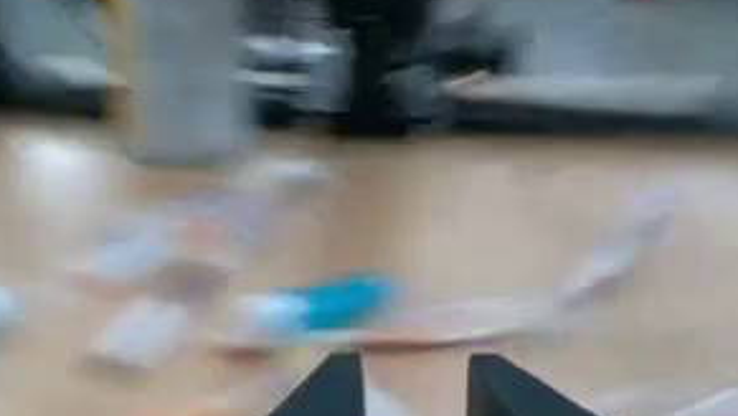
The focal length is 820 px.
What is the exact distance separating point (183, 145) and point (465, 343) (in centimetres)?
31.6

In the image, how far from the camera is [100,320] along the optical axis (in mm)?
438

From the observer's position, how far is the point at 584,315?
0.47m

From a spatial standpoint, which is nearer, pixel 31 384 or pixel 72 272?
pixel 31 384

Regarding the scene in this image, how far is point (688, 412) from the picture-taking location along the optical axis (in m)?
0.39

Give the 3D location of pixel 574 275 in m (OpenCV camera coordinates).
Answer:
(0.128, 0.042, 0.516)

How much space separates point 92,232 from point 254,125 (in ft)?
0.79

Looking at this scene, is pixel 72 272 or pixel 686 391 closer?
pixel 686 391

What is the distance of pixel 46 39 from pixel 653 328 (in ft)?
2.28

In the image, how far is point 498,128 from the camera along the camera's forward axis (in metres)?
0.77

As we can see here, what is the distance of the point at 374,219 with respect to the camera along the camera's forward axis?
577 millimetres

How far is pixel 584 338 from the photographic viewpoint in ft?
1.47

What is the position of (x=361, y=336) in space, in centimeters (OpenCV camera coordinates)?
(-0.4, 6.8, 43.1)

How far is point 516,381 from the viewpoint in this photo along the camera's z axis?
9.5 cm

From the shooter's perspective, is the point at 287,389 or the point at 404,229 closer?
the point at 287,389

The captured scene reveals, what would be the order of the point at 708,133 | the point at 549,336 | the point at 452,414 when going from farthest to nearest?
the point at 708,133, the point at 549,336, the point at 452,414

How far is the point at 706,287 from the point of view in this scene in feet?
1.68

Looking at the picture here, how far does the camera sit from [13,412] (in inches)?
14.37

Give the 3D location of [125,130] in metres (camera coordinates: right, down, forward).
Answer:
(-0.196, -0.061, 0.659)

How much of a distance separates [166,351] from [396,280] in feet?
0.49

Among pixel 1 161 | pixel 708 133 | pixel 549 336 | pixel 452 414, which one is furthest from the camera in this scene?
pixel 708 133

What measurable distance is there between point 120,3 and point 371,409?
0.39 meters

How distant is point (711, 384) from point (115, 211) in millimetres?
392
